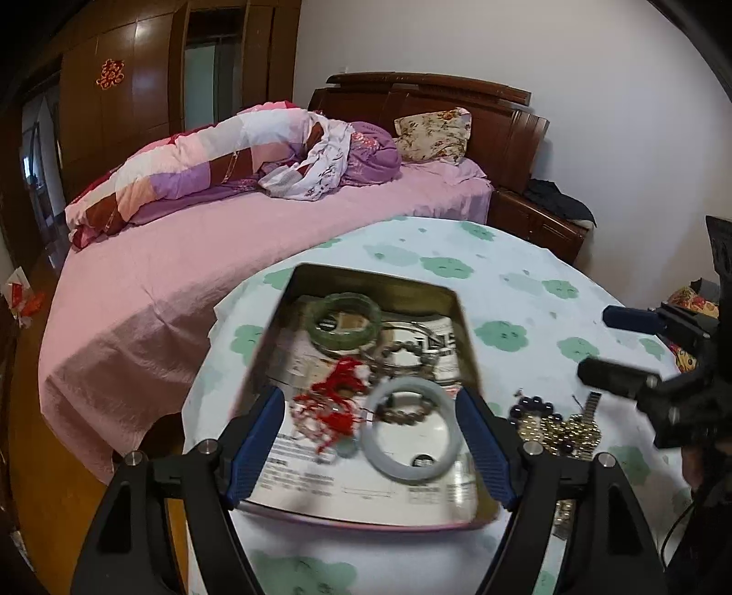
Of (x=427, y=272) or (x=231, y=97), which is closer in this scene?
(x=427, y=272)

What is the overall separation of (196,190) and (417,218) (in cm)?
79.5

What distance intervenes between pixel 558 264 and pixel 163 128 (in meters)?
3.08

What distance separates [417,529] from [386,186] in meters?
1.10

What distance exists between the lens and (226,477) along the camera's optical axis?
6.2 centimetres

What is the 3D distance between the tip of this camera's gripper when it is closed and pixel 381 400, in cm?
6.1

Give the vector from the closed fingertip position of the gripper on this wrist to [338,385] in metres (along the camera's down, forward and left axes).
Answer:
(0.014, 0.063, 0.021)

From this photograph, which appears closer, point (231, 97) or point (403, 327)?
point (403, 327)

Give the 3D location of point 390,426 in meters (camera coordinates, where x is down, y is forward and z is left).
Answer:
(0.077, 0.184, -0.015)

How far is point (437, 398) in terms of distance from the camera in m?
0.19

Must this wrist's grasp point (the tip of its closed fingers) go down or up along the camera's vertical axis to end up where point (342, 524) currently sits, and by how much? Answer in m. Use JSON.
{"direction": "down", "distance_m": 0.055}

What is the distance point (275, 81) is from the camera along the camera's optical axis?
2.13 meters

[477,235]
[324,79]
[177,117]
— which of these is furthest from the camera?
[324,79]

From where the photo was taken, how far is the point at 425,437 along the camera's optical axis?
180mm

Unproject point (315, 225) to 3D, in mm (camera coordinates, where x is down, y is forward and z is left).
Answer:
(-240, 717, 141)

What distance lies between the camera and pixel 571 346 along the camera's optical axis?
259 mm

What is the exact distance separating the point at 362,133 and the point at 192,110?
2964mm

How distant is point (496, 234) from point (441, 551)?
443 millimetres

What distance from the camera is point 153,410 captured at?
0.51m

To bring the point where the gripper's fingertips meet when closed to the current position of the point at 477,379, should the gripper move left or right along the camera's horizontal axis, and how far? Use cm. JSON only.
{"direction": "right", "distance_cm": 7.4}

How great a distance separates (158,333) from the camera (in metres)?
0.46

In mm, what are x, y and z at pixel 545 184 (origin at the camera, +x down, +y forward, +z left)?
(-736, 1222, -988)

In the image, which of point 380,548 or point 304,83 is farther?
point 304,83

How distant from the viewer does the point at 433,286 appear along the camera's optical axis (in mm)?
243

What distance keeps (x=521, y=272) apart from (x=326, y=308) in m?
0.28

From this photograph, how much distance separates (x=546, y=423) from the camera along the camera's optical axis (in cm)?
18.7

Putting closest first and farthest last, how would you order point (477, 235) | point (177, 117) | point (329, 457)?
point (329, 457)
point (477, 235)
point (177, 117)
